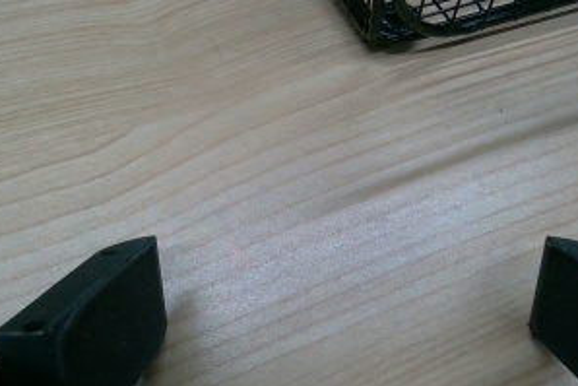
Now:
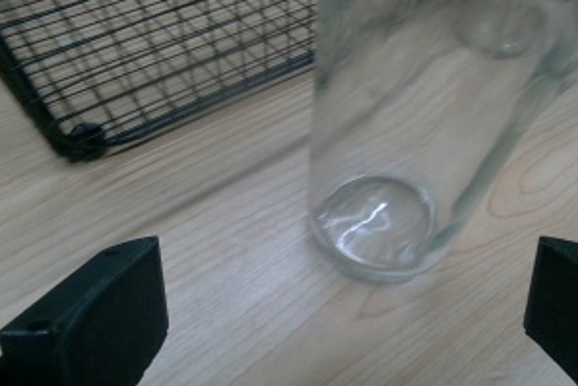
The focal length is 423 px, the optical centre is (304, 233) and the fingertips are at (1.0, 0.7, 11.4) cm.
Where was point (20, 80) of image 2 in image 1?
out of view
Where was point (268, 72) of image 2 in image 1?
out of view
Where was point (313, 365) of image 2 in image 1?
out of view
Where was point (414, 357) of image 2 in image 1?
out of view
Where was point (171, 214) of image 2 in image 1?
[516, 141]
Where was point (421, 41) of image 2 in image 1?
out of view
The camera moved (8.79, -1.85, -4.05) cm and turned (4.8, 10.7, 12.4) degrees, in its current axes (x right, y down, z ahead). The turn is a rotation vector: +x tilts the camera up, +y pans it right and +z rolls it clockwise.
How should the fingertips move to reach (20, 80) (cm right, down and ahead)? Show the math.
In image 1: out of view, so can't triangulate
Estimated depth: about 14.2 cm
Right of the camera: about -9.7 cm
Down from the camera: about -5.2 cm
From the fingertips = (right, down, depth) - fingertips = (-9.7, -5.2, 14.2) - (1.0, 0.7, 11.4) = (-10.7, -5.9, 2.8) cm
If I closed now, would that point be between the fingertips? no
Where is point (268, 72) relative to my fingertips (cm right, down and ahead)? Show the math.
In image 1: out of view, so can't triangulate
Estimated depth: about 21.5 cm
Right of the camera = (x - centre x) * depth / focal length = (268 - 304) * 21.5 / 423 = -1.8 cm
Down from the camera = (y - centre y) * depth / focal length = (72 - 233) * 21.5 / 423 = -8.2 cm
From the fingertips = (right, down, depth) - fingertips = (-1.8, -8.2, 21.5) - (1.0, 0.7, 11.4) = (-2.8, -8.9, 10.1) cm
If I closed now, would that point be between the fingertips? no
